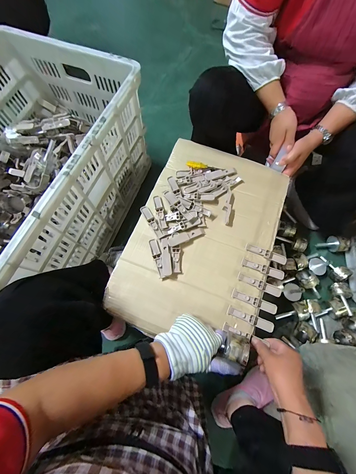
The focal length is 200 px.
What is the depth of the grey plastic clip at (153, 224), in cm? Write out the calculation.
Opposite edges: (142, 206), (162, 237)
Actual size across the view: about 9.2 cm
Size in the image = sqrt((162 - 142)^2 + (237 - 206)^2) = 37 px
Distance = focal length * actual size / size in the image = 200 * 9.2 / 37 = 49.7 cm
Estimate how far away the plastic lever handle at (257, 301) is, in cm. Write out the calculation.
Opposite edges: (232, 293), (276, 310)
Actual size across the view: about 10.8 cm
Size in the image = sqrt((276 - 232)^2 + (310 - 293)^2) = 47 px
Distance = focal length * actual size / size in the image = 200 * 10.8 / 47 = 46.0 cm
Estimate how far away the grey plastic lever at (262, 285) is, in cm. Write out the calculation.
Opposite edges: (238, 278), (281, 292)
Actual size across the view: about 10.5 cm
Size in the image = sqrt((281 - 238)^2 + (292 - 278)^2) = 45 px
Distance = focal length * actual size / size in the image = 200 * 10.5 / 45 = 46.7 cm
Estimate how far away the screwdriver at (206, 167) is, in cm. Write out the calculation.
Opposite edges: (186, 164), (223, 169)
Actual size across the view: about 10.5 cm
Size in the image = sqrt((223 - 186)^2 + (169 - 164)^2) = 37 px
Distance = focal length * actual size / size in the image = 200 * 10.5 / 37 = 56.8 cm
